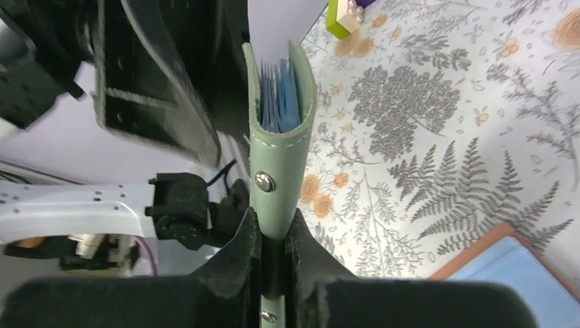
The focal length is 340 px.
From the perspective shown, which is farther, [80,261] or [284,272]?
[80,261]

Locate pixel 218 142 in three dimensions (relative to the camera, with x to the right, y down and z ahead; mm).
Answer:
(-34, -10, 161)

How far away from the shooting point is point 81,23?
23.3 centimetres

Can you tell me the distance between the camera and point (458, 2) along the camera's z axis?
0.371m

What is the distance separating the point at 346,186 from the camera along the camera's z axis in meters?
0.400

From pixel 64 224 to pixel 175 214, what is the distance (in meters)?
0.132

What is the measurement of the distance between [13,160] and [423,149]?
74.4 cm

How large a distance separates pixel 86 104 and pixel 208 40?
53.4 cm

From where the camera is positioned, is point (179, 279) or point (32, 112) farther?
point (32, 112)

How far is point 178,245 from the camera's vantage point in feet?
2.304

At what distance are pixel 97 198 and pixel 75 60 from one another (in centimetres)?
19.8

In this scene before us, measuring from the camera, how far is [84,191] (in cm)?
41.0

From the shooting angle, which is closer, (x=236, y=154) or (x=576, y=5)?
(x=576, y=5)

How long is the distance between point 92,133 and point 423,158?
2.047 ft

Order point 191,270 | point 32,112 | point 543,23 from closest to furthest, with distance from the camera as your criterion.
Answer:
point 32,112, point 543,23, point 191,270

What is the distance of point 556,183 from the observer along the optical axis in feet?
0.808

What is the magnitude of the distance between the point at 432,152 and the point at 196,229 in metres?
0.286

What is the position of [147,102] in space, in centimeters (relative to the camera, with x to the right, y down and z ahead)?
(-7.7, -3.3, 18.3)

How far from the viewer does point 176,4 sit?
20.0 cm

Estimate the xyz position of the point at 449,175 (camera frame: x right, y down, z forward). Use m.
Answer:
(0.141, 0.010, 0.309)

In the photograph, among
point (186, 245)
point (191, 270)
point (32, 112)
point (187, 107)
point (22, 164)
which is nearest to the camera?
point (187, 107)

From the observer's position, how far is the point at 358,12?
1.593 feet

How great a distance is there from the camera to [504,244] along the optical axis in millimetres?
247
